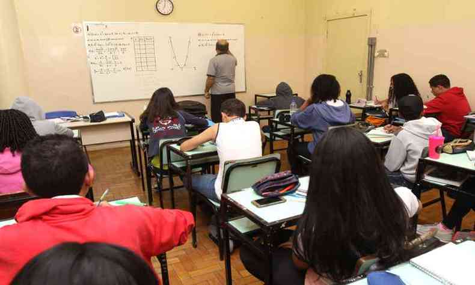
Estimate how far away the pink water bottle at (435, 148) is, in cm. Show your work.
Opposite edges: (437, 134), (433, 158)
True size ≈ 16.0 cm
Size in the image = √((437 - 433)² + (158 - 134)²) = 24 px
Focal length ≈ 360 px
Depth = focal length × true size / size in the image = 360 × 16.0 / 24 = 240.0 cm
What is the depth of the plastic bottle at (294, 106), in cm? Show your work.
Opposite edges: (292, 99), (292, 115)
True size ≈ 20.6 cm
Size in the image = 115 - 99 = 16 px
Depth = focal length × true size / size in the image = 360 × 20.6 / 16 = 463.5 cm
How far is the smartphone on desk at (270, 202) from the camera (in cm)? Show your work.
Opposite edges: (252, 204), (283, 197)
True size ≈ 15.3 cm
Size in the image = √((283 - 252)² + (204 - 197)²) = 32 px
Depth = focal length × true size / size in the image = 360 × 15.3 / 32 = 172.1 cm
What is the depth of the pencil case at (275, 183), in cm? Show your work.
Opposite edges: (253, 190), (298, 178)
True size ≈ 23.9 cm
Size in the image = √((298 - 253)² + (190 - 178)²) = 47 px
Depth = focal length × true size / size in the image = 360 × 23.9 / 47 = 183.1 cm
